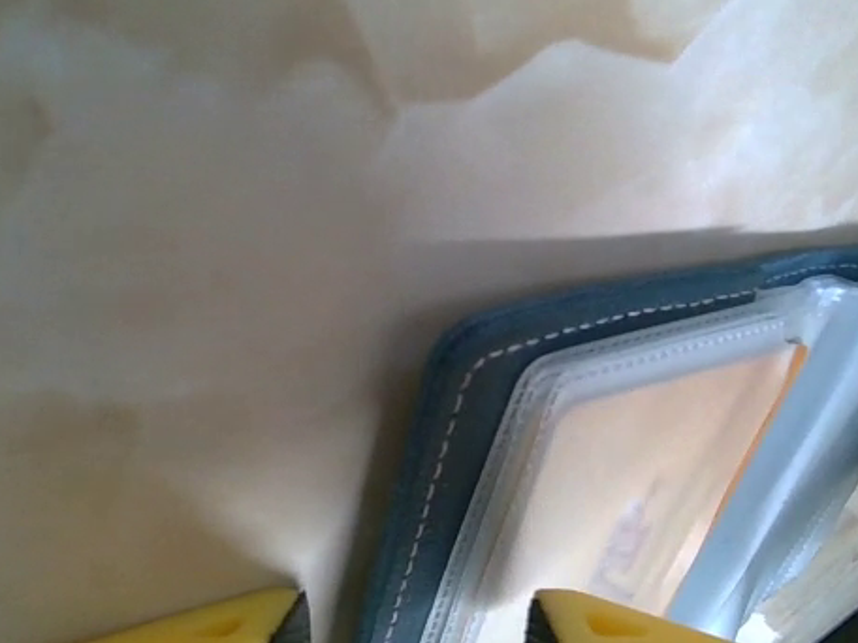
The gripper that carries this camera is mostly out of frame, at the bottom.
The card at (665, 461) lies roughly four centimetres from the fingertips.
